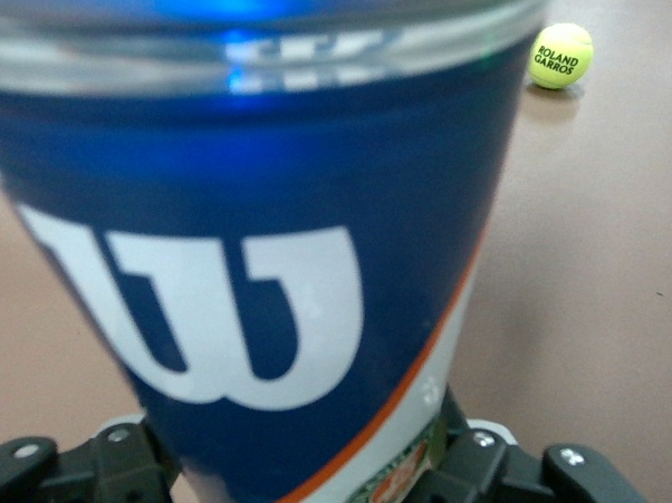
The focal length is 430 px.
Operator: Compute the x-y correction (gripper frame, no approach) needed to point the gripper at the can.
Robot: 5 millimetres to the left, then 57 millimetres up.
